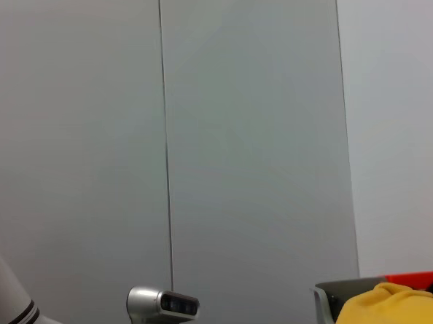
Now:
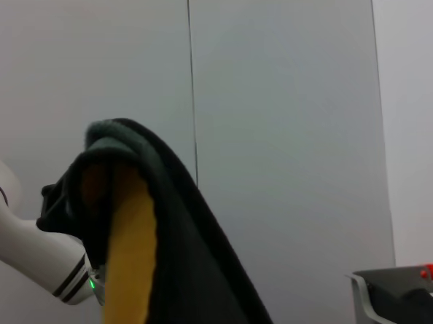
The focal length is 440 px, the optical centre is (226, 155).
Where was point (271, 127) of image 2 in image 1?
[244, 134]
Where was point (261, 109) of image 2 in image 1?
[234, 116]
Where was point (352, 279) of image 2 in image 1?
[314, 291]
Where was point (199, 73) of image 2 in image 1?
[174, 78]
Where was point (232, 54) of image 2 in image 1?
[208, 61]
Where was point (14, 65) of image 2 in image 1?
out of view
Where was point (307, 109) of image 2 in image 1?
[279, 117]
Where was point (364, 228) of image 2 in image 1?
[330, 235]
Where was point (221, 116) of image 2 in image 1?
[195, 122]
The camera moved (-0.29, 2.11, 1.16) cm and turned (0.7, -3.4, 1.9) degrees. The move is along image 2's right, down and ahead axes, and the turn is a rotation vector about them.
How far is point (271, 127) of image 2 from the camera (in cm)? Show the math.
Match in image 1: (244, 134)
Lens distortion: small
With the camera's turn undone = (244, 134) rotated by (-0.7, 3.4, -1.9) degrees = (270, 138)
Parallax in y = 138 - 127 = 11 px
Pixels from centre = 138 - 155 = -17 px
Depth = (focal length * move down - pixels from centre * move ahead) / parallax = (440 * 2.11 - (-17) * 1.16) / 11 = (928.4 - (-19.72)) / 11 = 948.12 / 11 = 86.2 cm
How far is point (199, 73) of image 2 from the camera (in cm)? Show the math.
Match in image 1: (174, 78)
Lens distortion: small
With the camera's turn undone = (174, 78) rotated by (-0.7, 3.4, -1.9) degrees = (198, 85)
Parallax in y = 85 - 73 = 12 px
Pixels from centre = 85 - 155 = -70 px
Depth = (focal length * move down - pixels from centre * move ahead) / parallax = (440 * 2.11 - (-70) * 1.16) / 12 = (928.4 - (-81.2)) / 12 = 1009.6 / 12 = 84.1 cm
